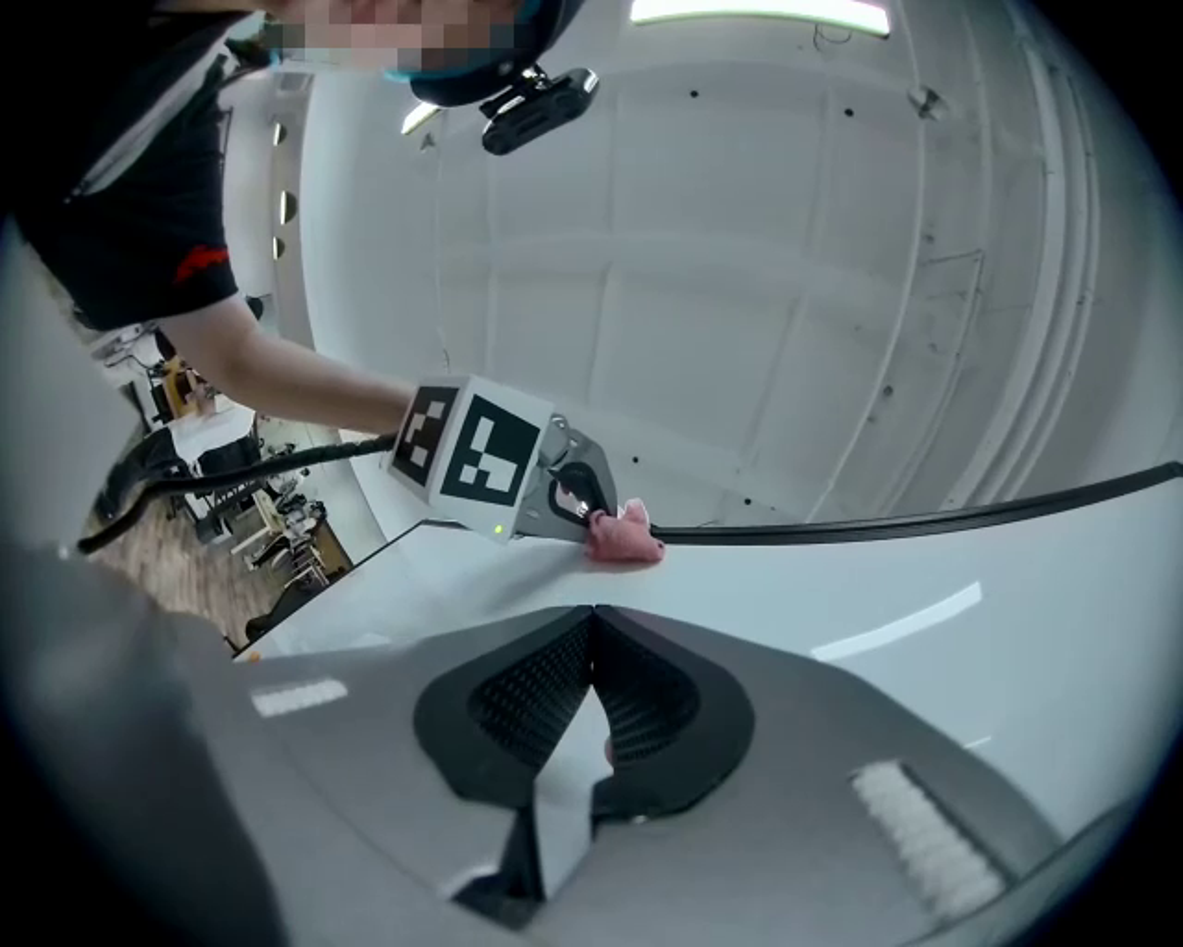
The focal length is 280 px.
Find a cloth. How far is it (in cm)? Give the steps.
Position in the image: (627, 539)
Edge pixels: (588, 532), (651, 532)
Size in pixels = 651 − 588 = 63 px
Real size ≈ 5.8 cm
Distance = focal length × real size ÷ size in pixels = 280 × 5.8 ÷ 63 = 25.8 cm
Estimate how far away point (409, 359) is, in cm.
328.8
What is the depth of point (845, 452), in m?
1.058
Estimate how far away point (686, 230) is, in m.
1.529
